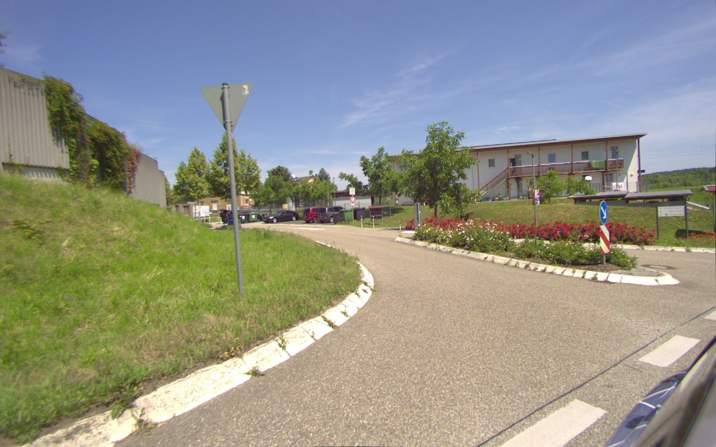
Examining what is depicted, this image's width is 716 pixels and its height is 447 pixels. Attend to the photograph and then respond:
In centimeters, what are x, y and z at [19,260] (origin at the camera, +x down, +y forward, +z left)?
(66, 609, 548)

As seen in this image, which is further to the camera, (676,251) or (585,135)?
(585,135)

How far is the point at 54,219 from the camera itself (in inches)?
332

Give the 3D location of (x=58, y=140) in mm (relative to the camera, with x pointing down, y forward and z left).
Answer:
(-2473, 12094, 9631)

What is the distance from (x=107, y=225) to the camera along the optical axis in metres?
9.94

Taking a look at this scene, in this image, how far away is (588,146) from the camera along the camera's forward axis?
147 ft

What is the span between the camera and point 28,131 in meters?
11.3

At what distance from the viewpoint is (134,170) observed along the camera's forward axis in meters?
18.1

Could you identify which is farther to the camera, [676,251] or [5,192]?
[676,251]

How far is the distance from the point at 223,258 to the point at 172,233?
378 centimetres

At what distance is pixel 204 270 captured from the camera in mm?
8405

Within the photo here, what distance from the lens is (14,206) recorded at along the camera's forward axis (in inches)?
313

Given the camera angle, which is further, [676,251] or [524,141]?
[524,141]

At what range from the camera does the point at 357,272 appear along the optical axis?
25.4 ft

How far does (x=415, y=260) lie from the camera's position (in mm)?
11427

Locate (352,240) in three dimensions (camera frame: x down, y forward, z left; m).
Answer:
(1.04, 18.56, 0.02)

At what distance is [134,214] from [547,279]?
12.5m

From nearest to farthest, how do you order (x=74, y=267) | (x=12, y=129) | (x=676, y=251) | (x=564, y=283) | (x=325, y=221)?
(x=74, y=267) → (x=564, y=283) → (x=12, y=129) → (x=676, y=251) → (x=325, y=221)

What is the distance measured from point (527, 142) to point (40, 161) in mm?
45830

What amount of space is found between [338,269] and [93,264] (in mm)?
4607

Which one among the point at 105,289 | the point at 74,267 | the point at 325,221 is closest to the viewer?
the point at 105,289

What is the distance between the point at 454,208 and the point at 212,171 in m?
19.0

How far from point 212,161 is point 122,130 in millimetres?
11833
